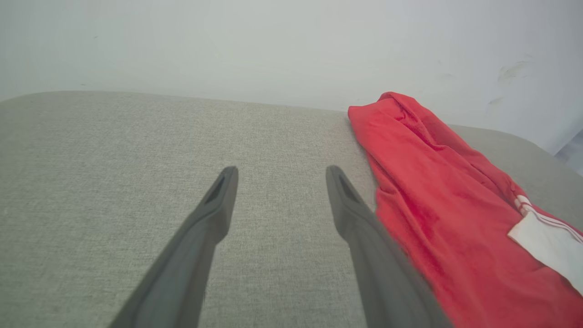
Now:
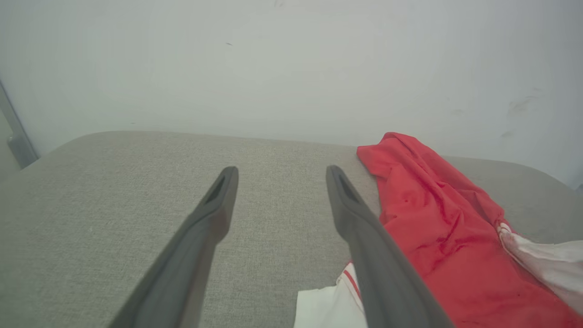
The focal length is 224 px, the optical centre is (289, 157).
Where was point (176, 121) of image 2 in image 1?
[134, 81]
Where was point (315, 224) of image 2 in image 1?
[298, 198]
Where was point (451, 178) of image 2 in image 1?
[449, 144]
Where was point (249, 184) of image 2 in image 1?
[218, 151]
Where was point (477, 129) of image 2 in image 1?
[467, 96]
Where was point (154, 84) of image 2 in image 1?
[103, 35]
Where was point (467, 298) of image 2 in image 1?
[477, 281]
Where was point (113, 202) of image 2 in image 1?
[39, 177]
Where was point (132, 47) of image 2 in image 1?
out of view
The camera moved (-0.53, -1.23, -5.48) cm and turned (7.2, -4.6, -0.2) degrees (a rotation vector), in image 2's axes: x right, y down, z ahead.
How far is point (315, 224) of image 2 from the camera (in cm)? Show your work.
Same point in image 1: (298, 198)
Lens distortion: small
Without the rotation = (298, 198) rotated by (-7.2, 4.6, 0.2) degrees = (317, 228)
Disparity in y = 228 - 224 = 4 px, too small to triangulate
Depth ≈ 27.4 cm
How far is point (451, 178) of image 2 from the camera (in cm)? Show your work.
Same point in image 1: (449, 144)
Lens distortion: small
Without the rotation = (449, 144) rotated by (-7.2, 4.6, 0.2) degrees = (478, 173)
Disparity in x = 478 - 451 = 27 px
Pixels from centre = 478 - 289 = 189 px
Depth = (focal length · move right - pixels from centre · move ahead) / disparity = (224 · (-0.53) - 189 · (-5.48)) / 27 = (-118.72 - (-1035.72)) / 27 = 917 / 27 = 34.0 cm
